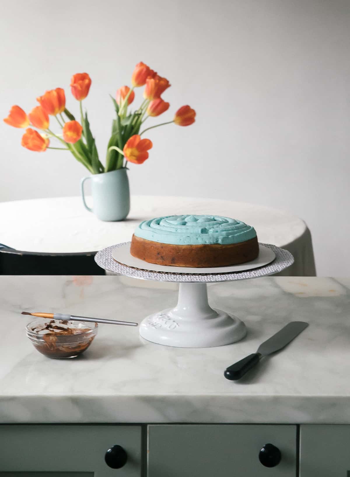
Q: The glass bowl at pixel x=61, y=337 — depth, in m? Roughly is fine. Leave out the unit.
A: 1.2
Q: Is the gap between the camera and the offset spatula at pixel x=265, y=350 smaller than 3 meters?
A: Yep.
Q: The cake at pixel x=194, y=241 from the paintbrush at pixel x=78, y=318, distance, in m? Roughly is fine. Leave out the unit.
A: 0.2
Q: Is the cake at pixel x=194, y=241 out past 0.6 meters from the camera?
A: Yep.
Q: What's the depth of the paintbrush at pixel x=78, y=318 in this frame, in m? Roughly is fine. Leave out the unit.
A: 1.3
